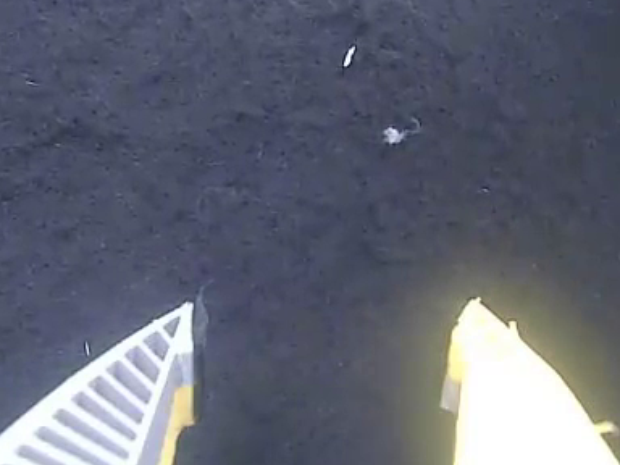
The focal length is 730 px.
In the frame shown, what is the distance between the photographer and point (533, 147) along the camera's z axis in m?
0.244

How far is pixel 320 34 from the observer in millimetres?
225

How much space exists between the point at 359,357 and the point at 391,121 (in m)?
0.074

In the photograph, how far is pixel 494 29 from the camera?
0.834 ft

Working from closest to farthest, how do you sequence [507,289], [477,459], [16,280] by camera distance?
[477,459] < [16,280] < [507,289]

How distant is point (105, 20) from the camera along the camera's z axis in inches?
7.81

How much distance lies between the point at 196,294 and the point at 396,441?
0.065m

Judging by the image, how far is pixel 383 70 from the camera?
230 millimetres

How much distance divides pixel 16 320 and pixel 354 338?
8.6 cm

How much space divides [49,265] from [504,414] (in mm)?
114

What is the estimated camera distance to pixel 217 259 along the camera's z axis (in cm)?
19.0

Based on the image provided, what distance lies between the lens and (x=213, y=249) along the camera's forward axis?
0.190 m

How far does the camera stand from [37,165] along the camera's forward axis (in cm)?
17.9

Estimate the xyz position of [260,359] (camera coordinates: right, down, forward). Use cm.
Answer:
(-1.3, 3.2, 18.7)

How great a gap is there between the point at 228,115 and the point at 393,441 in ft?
0.323

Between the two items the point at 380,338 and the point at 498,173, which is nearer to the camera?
the point at 380,338

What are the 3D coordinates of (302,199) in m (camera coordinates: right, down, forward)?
(-0.002, -0.009, 0.205)

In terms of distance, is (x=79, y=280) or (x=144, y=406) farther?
(x=79, y=280)

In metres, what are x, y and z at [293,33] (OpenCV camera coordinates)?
(-0.005, -0.060, 0.221)

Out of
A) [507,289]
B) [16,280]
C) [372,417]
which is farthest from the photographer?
[507,289]

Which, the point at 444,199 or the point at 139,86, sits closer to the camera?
the point at 139,86

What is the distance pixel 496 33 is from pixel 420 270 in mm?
95

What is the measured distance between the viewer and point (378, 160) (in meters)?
0.219
